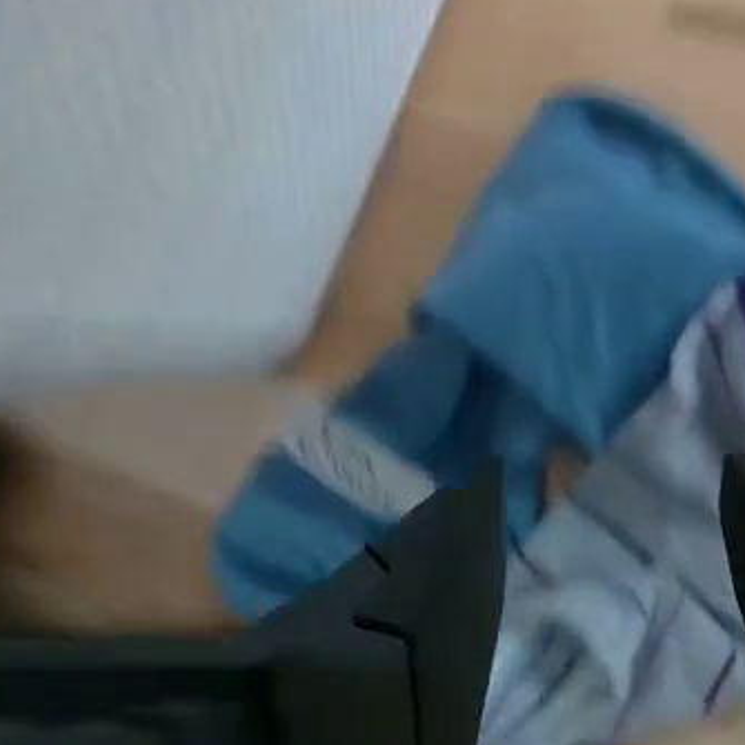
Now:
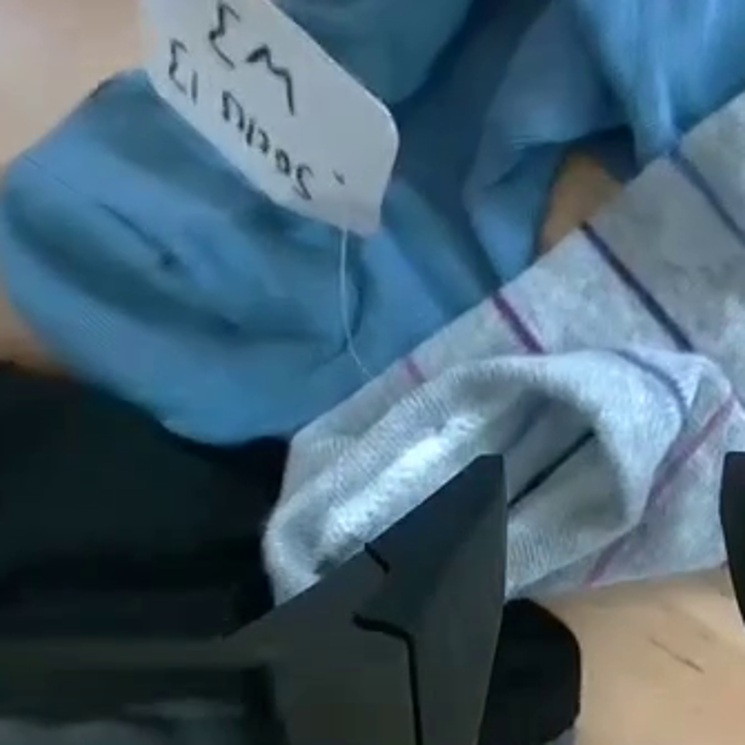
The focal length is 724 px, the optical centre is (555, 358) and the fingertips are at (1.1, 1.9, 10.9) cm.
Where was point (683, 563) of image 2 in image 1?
[674, 718]
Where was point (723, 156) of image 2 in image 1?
[636, 450]
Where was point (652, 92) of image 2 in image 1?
[582, 417]
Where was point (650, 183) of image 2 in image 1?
[599, 470]
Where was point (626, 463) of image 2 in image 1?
[608, 661]
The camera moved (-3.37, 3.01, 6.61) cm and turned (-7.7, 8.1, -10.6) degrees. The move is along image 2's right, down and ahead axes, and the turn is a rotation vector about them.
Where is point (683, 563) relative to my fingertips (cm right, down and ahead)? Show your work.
In image 1: (674, 718)
Lens distortion: small
Without the rotation = (674, 718) rotated by (7.7, -8.1, 10.6) degrees = (512, 607)
Shift in x = 512 - 683 = -171 px
Pixels from centre = 512 - 555 = -43 px
Depth = (focal length * move right - pixels from centre * move ahead) / shift = (724 * (-3.37) - (-43) * 6.61) / (-171) = (-2439.88 - (-284.23)) / (-171) = -2155.65 / (-171) = 12.6 cm
Right of the camera = (x - centre x) * depth / focal length = (683 - 555) * 12.6 / 724 = 2.2 cm
Down from the camera = (y - centre y) * depth / focal length = (563 - 358) * 12.6 / 724 = 3.6 cm
From the fingertips = (right, down, depth) - fingertips = (2.2, 3.6, 12.6) - (1.1, 1.9, 10.9) = (1.1, 1.7, 1.7) cm
Between the fingers? no
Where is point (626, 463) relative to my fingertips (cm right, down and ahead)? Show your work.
In image 1: (608, 661)
Lens distortion: small
Without the rotation = (608, 661) rotated by (7.7, -8.1, 10.6) degrees = (460, 549)
Shift in x = 460 - 626 = -166 px
Pixels from centre = 460 - 555 = -95 px
Depth = (focal length * move right - pixels from centre * move ahead) / shift = (724 * (-3.37) - (-95) * 6.61) / (-166) = (-2439.88 - (-627.95)) / (-166) = -1811.93 / (-166) = 10.9 cm
Right of the camera = (x - centre x) * depth / focal length = (626 - 555) * 10.9 / 724 = 1.1 cm
Down from the camera = (y - centre y) * depth / focal length = (463 - 358) * 10.9 / 724 = 1.6 cm
From the fingertips = (right, down, depth) - fingertips = (1.1, 1.6, 10.9) - (1.1, 1.9, 10.9) = (0.0, -0.3, 0.0) cm
Between the fingers? yes
